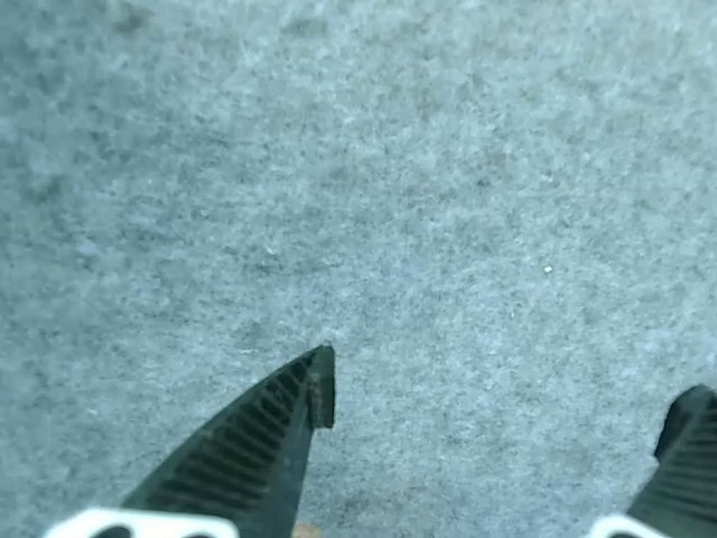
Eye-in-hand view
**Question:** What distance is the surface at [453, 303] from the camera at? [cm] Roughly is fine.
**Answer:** 15

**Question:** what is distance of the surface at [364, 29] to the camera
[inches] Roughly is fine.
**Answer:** 5

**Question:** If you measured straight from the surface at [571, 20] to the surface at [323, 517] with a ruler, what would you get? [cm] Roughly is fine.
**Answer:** 17

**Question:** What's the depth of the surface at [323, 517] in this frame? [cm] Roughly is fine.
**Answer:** 16

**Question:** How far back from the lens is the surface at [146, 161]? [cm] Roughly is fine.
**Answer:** 14

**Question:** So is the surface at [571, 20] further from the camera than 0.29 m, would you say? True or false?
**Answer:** False

